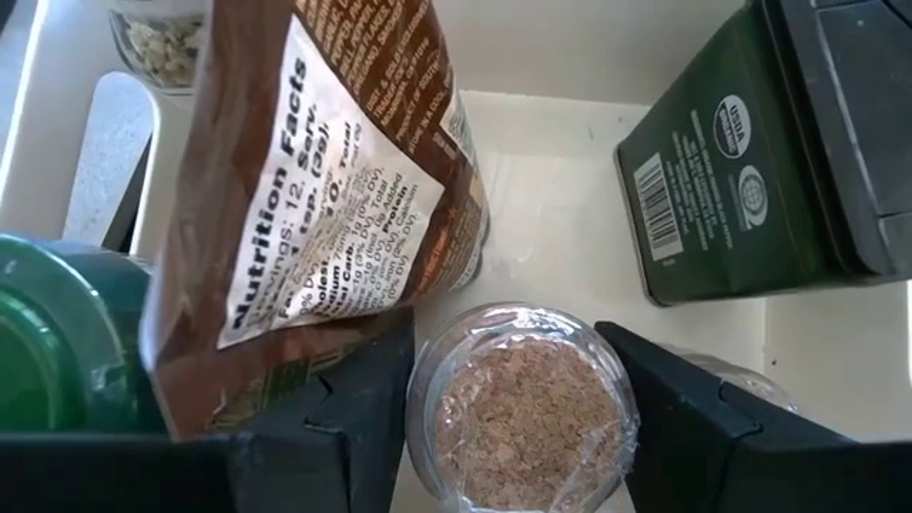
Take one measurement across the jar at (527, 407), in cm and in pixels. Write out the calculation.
Physical span ≈ 3.9 cm
Endpoints: (408, 406), (636, 409)
Span in pixels = √((636 − 408)² + (409 − 406)²) = 228 px
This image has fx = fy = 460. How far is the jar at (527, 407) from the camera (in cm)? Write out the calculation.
Distance from the camera = focal length × physical span / span in pixels = 460 × 3.9 / 228 = 7.9 cm
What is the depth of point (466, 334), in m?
0.079
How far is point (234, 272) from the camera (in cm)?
5.5
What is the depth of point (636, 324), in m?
0.154
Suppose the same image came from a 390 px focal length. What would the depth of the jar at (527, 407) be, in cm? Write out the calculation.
Distance from the camera = focal length × physical span / span in pixels = 390 × 3.9 / 228 = 6.7 cm
